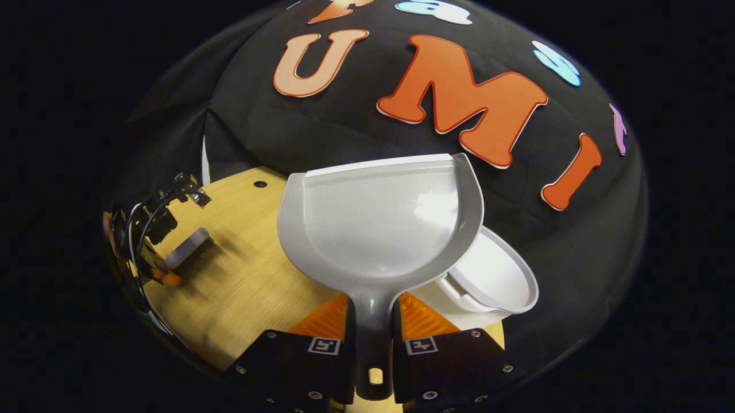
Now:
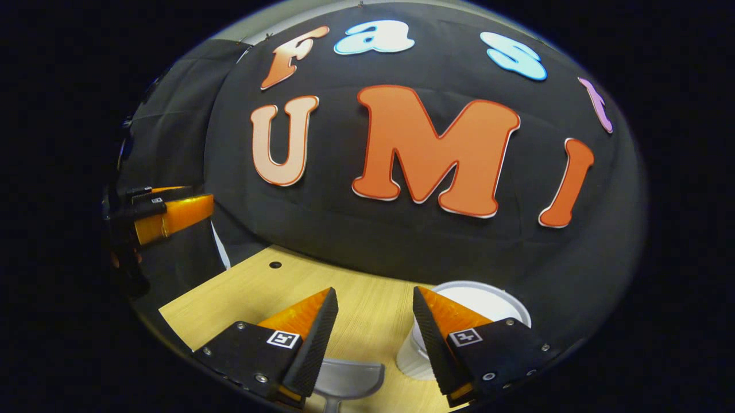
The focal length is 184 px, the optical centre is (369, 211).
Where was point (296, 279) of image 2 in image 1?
[279, 200]
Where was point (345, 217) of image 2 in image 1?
[357, 136]
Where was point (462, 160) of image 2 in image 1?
[491, 109]
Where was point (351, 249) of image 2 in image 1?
hidden
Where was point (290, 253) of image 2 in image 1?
[278, 175]
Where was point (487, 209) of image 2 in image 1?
[501, 160]
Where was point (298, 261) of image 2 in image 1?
[284, 183]
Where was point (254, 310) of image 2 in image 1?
[225, 228]
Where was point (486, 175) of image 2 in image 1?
[508, 131]
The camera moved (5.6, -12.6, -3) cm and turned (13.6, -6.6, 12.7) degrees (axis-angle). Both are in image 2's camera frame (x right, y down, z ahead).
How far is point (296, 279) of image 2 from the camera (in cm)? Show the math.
Same point in image 1: (279, 200)
Lens distortion: too large to triangulate
Depth by eye: about 56.8 cm
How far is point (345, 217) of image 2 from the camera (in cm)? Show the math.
Same point in image 1: (357, 136)
Lens distortion: too large to triangulate
Depth by eye: about 52.0 cm
